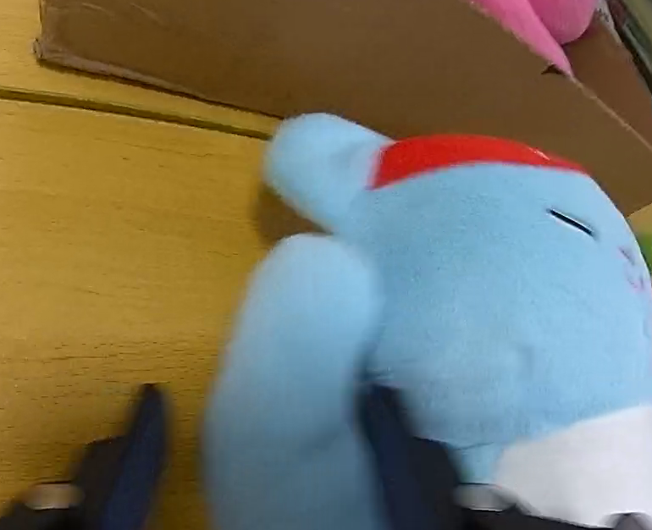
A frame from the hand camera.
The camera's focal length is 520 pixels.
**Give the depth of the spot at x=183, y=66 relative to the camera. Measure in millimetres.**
The depth is 157 mm.

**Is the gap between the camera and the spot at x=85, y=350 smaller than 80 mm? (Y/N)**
N

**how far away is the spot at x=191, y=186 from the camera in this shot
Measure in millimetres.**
The depth is 164 mm.

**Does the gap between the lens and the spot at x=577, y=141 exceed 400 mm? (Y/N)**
N

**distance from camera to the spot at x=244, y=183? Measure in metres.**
I'd say 0.177 m.

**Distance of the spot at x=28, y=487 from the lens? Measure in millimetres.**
The depth is 102 mm.

